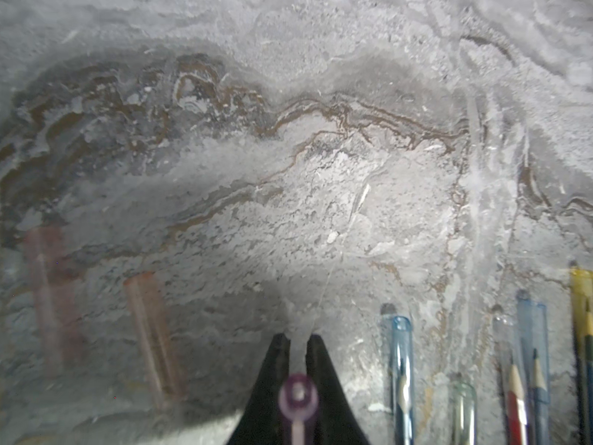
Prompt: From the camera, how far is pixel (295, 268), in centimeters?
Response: 11.0 centimeters

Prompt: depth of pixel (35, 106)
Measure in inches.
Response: 3.6 inches

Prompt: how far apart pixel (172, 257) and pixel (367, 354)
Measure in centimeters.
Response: 9.4 centimeters

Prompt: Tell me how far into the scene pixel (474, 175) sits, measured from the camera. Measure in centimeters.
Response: 13.1 centimeters

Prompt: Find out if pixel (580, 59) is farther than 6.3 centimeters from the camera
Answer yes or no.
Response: Yes

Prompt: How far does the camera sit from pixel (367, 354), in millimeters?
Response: 116 millimeters

